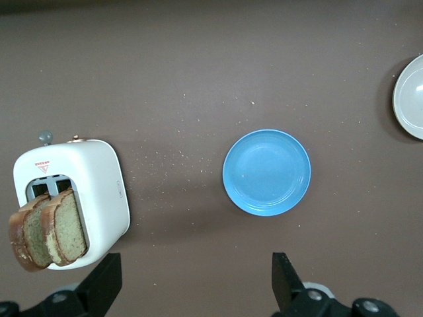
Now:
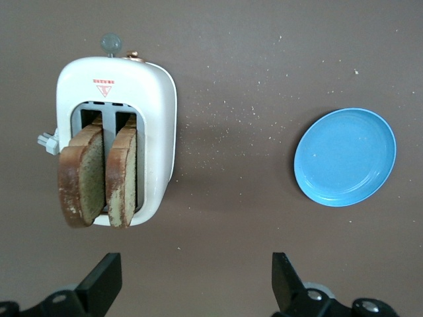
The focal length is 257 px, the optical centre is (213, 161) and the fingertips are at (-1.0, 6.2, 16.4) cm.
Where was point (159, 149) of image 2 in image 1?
[93, 200]
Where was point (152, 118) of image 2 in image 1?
[81, 179]
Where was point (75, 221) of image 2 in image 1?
[28, 265]
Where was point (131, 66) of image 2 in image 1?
[59, 148]
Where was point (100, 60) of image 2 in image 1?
[38, 149]
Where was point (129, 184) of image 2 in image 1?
[69, 230]
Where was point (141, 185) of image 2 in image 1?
[85, 231]
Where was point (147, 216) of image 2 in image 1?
[96, 255]
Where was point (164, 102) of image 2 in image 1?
[91, 166]
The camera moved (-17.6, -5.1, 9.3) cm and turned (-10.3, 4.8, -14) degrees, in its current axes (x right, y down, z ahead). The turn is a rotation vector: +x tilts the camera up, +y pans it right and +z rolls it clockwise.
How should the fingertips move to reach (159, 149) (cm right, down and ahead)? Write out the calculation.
Match in image 1: (93, 200)
Lens distortion: small
With the camera's turn undone = (93, 200) rotated by (10.3, -4.8, 14) degrees = (65, 120)
Parallax in x = 65 - 159 = -94 px
Pixels from centre = 65 - 213 = -148 px
Depth = (focal length * move right - pixels from centre * move ahead) / parallax = (257 * (-17.6) - (-148) * 9.3) / (-94) = (-4523.2 - (-1376.4)) / (-94) = -3146.8 / (-94) = 33.5 cm
Right of the camera = (x - centre x) * depth / focal length = (159 - 213) * 33.5 / 257 = -7.0 cm
Down from the camera = (y - centre y) * depth / focal length = (149 - 161) * 33.5 / 257 = -1.6 cm
From the fingertips = (right, down, depth) - fingertips = (-7.0, -1.6, 33.5) - (-1.0, 6.2, 16.4) = (-6.0, -7.8, 17.1) cm
Would closing now pinch that exact spot? no
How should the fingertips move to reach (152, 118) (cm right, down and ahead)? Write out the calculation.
Match in image 1: (81, 179)
Lens distortion: small
With the camera's turn undone = (81, 179) rotated by (10.3, -4.8, 14) degrees = (56, 95)
Parallax in x = 56 - 152 = -96 px
Pixels from centre = 56 - 213 = -157 px
Depth = (focal length * move right - pixels from centre * move ahead) / parallax = (257 * (-17.6) - (-157) * 9.3) / (-96) = (-4523.2 - (-1460.1)) / (-96) = -3063.1 / (-96) = 31.9 cm
Right of the camera = (x - centre x) * depth / focal length = (152 - 213) * 31.9 / 257 = -7.6 cm
Down from the camera = (y - centre y) * depth / focal length = (118 - 161) * 31.9 / 257 = -5.3 cm
From the fingertips = (right, down, depth) - fingertips = (-7.6, -5.3, 31.9) - (-1.0, 6.2, 16.4) = (-6.6, -11.5, 15.5) cm
Would closing now pinch that exact spot? no
